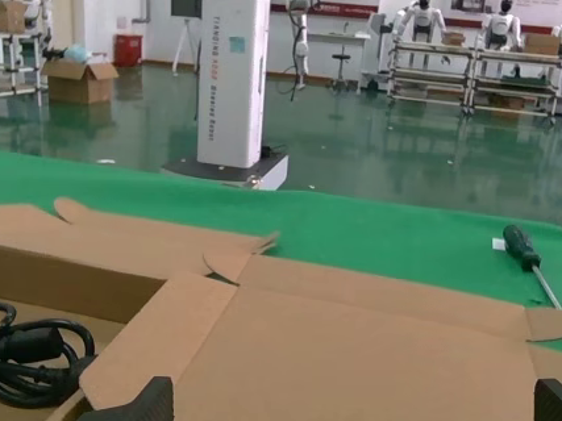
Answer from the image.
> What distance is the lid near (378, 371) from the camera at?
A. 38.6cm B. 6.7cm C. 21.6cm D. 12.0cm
A
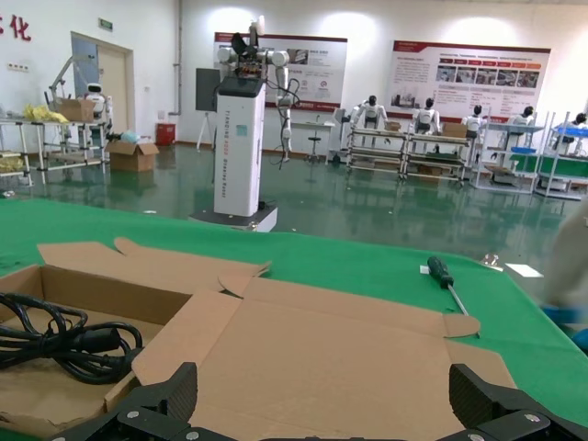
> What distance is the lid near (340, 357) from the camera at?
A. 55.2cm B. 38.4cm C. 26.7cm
B
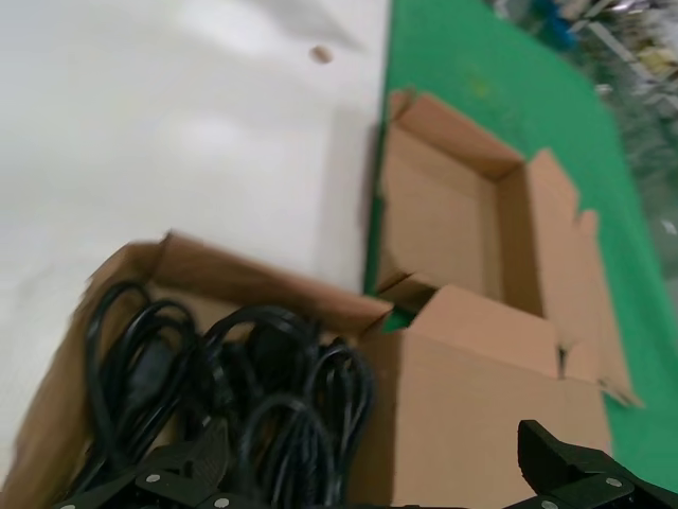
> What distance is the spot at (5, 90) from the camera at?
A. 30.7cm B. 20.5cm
A
